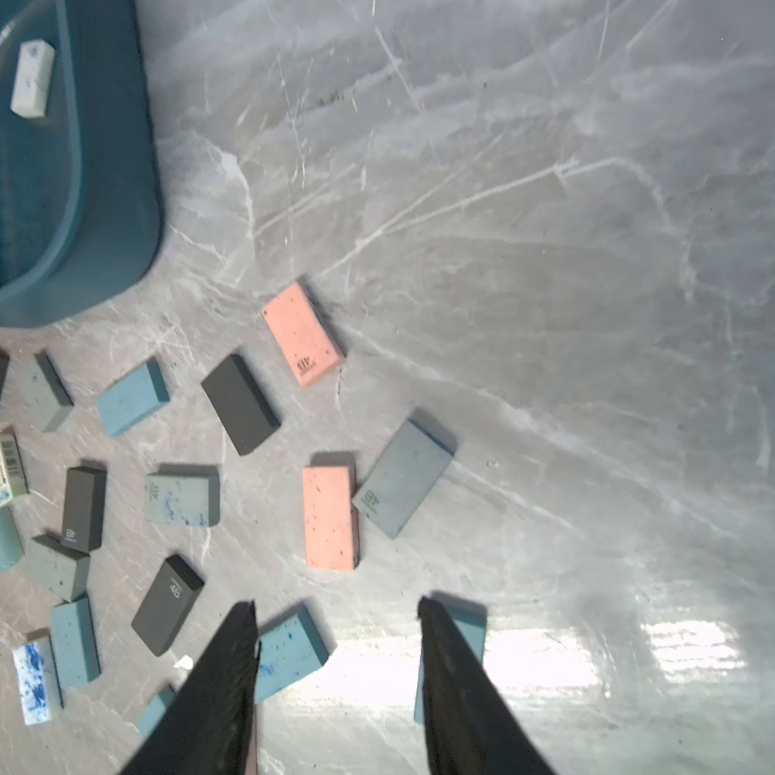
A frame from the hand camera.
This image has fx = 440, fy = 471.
Tapping the light blue eraser located at (x=134, y=396) on its left side as the camera sees it: will that move the light blue eraser located at (x=134, y=396) away from the pink eraser located at (x=310, y=351)?
no

After rotating the photo 90 degrees clockwise, is the light blue eraser located at (x=134, y=396) lower or higher than the pink eraser located at (x=310, y=351)?
higher

